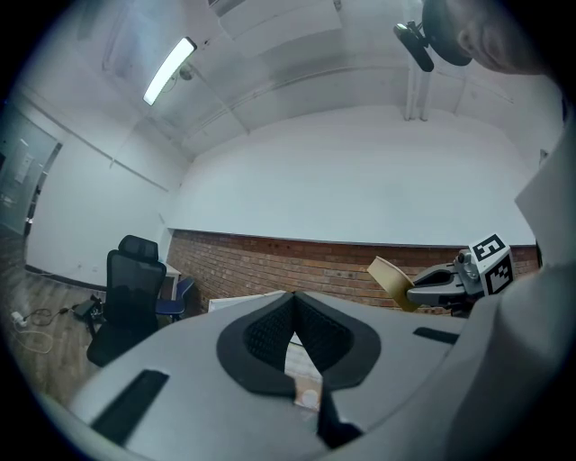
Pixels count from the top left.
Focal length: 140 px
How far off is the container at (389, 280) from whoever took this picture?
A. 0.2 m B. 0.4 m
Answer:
A
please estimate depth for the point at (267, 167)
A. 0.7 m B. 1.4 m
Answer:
B
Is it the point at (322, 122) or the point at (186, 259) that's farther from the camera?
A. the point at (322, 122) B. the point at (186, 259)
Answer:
B
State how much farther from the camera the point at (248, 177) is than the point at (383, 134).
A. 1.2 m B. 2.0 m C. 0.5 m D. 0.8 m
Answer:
C
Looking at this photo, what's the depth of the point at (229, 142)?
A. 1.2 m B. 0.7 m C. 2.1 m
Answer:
C
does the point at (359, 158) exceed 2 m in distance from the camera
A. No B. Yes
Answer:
A
